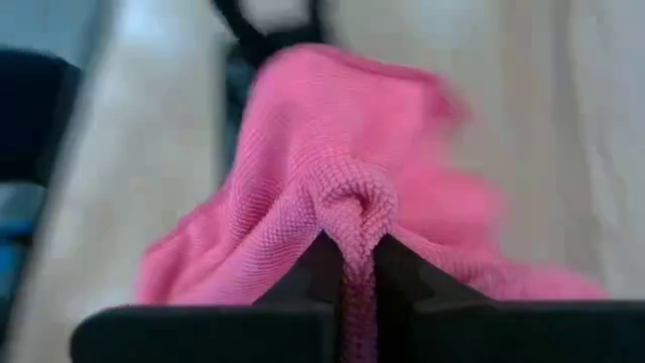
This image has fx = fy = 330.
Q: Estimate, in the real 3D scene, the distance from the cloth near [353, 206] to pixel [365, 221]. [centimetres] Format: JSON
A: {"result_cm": 0.5}
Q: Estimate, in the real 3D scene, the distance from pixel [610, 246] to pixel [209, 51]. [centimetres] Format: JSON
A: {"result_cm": 26.8}
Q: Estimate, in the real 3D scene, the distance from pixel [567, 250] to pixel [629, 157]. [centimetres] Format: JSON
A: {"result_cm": 5.7}
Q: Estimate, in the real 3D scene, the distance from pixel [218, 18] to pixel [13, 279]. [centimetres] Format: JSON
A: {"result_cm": 22.2}
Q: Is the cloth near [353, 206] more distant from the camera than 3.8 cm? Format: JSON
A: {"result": true}
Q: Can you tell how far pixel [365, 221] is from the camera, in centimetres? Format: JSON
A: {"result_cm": 8.8}
